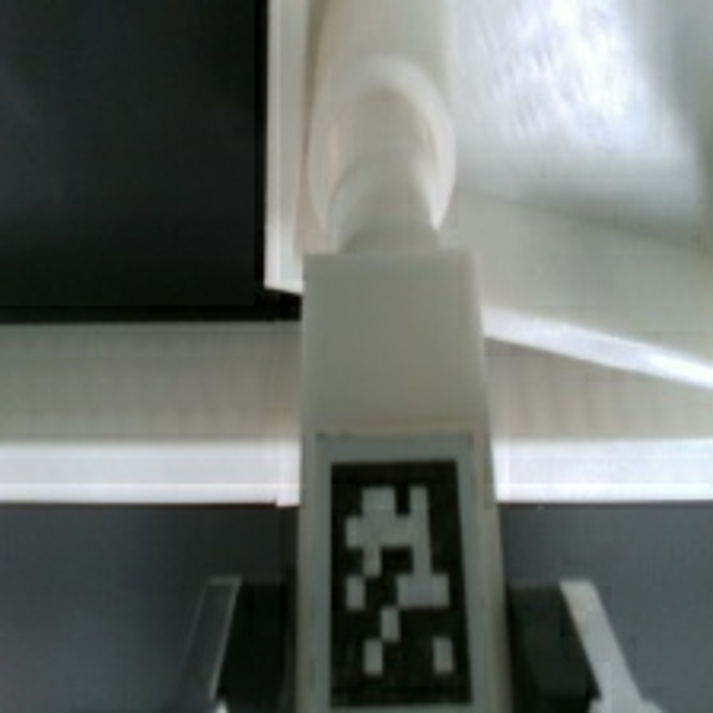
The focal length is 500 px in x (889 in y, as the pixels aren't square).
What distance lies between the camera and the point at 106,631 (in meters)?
0.299

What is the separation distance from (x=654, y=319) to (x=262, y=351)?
0.119 meters

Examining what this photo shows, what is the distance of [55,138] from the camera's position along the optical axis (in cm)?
14.8

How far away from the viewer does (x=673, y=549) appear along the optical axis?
0.243 metres

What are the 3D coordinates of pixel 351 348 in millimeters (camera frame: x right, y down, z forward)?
(-2, 0, 81)

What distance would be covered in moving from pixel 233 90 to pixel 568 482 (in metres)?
0.123

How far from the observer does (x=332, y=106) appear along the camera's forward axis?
100 mm

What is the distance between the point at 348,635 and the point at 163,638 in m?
0.269

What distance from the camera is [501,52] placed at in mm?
131

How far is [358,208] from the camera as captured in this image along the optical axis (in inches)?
3.67

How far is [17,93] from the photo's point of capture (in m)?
0.141

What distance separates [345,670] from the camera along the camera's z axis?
6.9cm

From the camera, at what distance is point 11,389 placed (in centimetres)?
17.0

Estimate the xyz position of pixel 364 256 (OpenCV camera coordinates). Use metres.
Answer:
(0.000, -0.009, 0.085)

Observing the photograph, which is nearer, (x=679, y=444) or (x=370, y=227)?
(x=370, y=227)

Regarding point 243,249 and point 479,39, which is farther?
point 243,249

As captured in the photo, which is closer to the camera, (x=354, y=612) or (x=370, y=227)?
(x=354, y=612)

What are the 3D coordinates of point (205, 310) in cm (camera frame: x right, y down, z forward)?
(-5.5, -0.8, 17.7)

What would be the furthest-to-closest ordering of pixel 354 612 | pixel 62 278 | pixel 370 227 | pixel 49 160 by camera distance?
pixel 62 278, pixel 49 160, pixel 370 227, pixel 354 612

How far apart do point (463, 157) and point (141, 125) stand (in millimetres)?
93

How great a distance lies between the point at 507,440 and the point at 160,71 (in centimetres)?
11.7

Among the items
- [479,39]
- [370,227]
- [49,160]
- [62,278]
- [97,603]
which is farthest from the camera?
[97,603]

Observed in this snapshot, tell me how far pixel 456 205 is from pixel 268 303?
0.068 m
